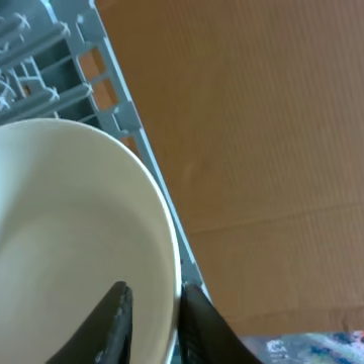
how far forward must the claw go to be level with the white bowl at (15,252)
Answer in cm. 4.8 centimeters
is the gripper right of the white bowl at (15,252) yes
